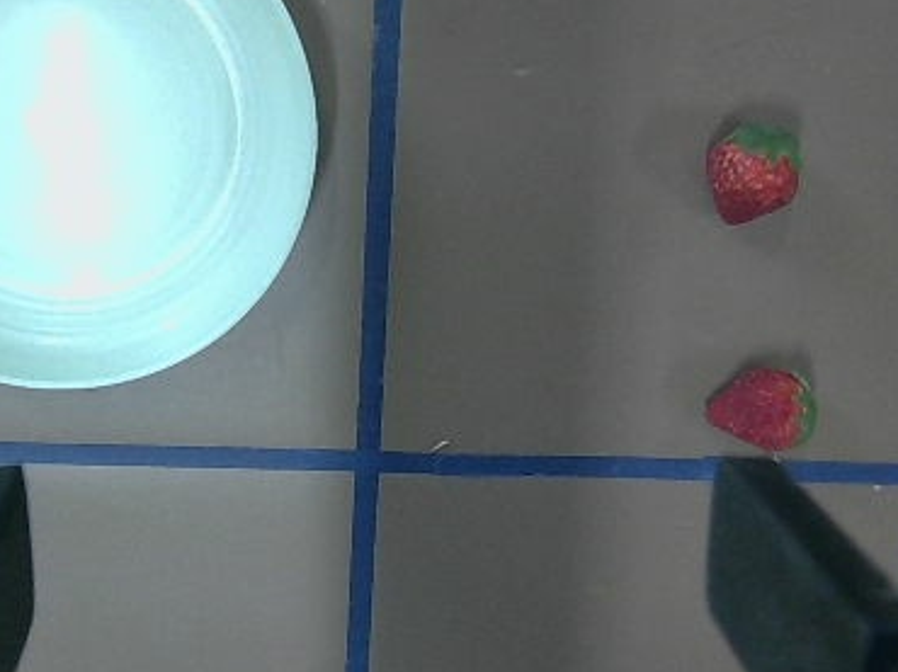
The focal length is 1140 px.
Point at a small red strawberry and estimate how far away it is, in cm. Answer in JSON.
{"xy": [756, 166], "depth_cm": 40.6}
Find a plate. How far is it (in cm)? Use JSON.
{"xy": [42, 103], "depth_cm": 42.3}
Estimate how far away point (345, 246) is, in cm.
44.3
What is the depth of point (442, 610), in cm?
49.1
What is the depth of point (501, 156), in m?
0.431
